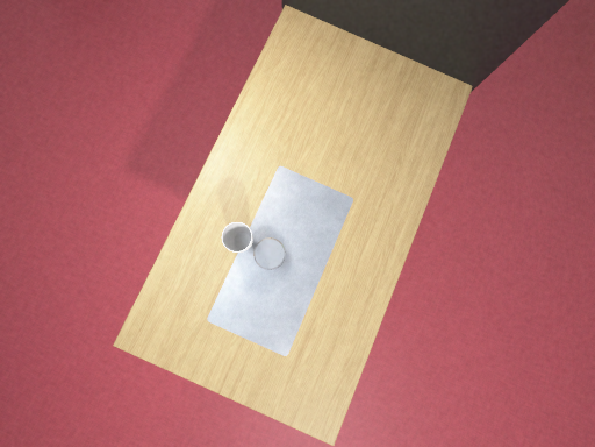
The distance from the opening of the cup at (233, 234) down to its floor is 10.7 cm.
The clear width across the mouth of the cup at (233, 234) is 6.9 cm.
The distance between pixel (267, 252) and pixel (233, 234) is 10.6 cm.
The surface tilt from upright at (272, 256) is 90 degrees.
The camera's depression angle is 82 degrees.
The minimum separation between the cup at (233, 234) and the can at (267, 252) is 1.0 cm.
